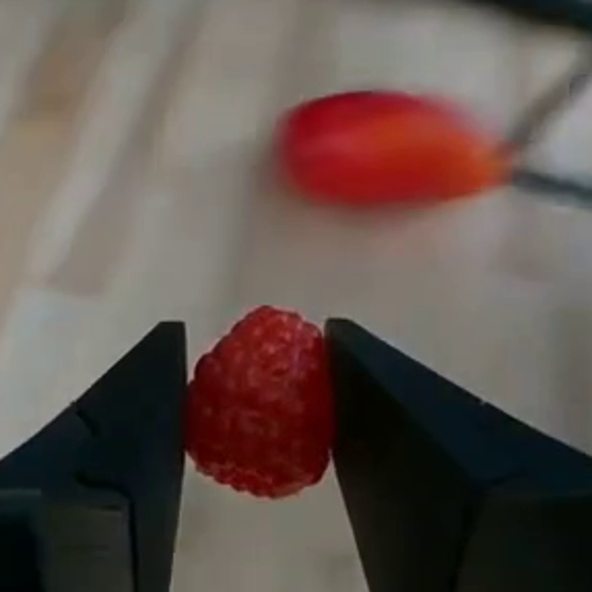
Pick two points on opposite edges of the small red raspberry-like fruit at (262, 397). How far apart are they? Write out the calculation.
True size ≈ 2.8 cm
Edge pixels: (257, 495), (268, 306)
Apparent size = √((268 − 257)² + (495 − 306)²) = 189 px
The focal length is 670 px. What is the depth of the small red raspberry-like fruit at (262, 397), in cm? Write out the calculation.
Distance from the camera = focal length × true size ÷ apparent size = 670 × 2.8 ÷ 189 = 9.9 cm
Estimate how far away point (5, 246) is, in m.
0.32
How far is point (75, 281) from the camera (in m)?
0.32
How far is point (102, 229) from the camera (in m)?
0.33
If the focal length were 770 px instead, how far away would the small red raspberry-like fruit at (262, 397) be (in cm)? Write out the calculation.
Distance from the camera = focal length × true size ÷ apparent size = 770 × 2.8 ÷ 189 = 11.4 cm
